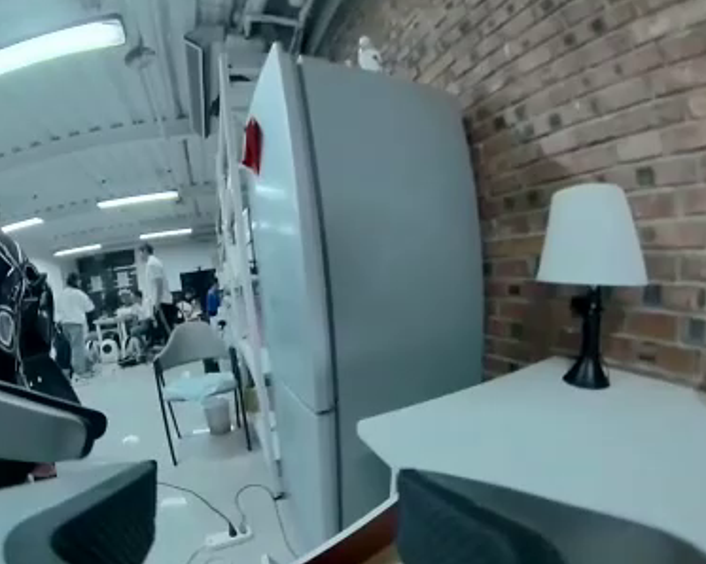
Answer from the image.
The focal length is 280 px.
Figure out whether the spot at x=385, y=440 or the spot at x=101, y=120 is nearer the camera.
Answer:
spot at x=385, y=440
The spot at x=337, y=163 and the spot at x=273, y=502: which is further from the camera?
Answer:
spot at x=273, y=502
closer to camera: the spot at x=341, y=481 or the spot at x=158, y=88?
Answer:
spot at x=341, y=481
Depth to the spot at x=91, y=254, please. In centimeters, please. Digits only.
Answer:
297.9
